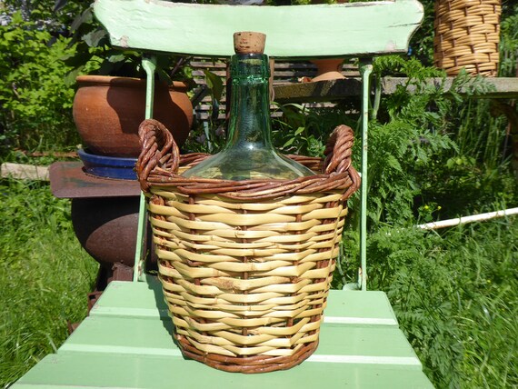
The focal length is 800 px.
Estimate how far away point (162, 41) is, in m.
1.239
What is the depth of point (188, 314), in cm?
90.5
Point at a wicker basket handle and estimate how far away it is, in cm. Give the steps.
Location: (155, 150)
Edge pixels: (148, 188), (158, 121)
Span in pixels = √((158 − 148)² + (188 − 121)²) = 68 px
Real span ≈ 8.2 cm
Depth = focal length × real span / span in pixels = 800 × 8.2 / 68 = 96.5 cm
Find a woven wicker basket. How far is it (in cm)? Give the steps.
Location: (246, 253)
Edge pixels: (157, 122), (270, 369)
Span in pixels = √((270 − 157)² + (369 − 122)²) = 272 px
Real span ≈ 29.6 cm
Depth = focal length × real span / span in pixels = 800 × 29.6 / 272 = 87.1 cm
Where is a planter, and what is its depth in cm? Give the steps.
Location: (125, 113)
Edge pixels: (74, 115), (192, 109)
Span in pixels = √((192 − 74)² + (115 − 109)²) = 118 px
Real span ≈ 21.9 cm
Depth = focal length × real span / span in pixels = 800 × 21.9 / 118 = 148.5 cm
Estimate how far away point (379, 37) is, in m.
1.225
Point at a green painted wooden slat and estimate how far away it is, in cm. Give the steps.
Location: (155, 304)
Edge pixels: (98, 301), (393, 312)
Span in pixels = √((393 − 98)² + (312 − 301)²) = 295 px
Real span ≈ 40.5 cm
Depth = focal length × real span / span in pixels = 800 × 40.5 / 295 = 109.8 cm
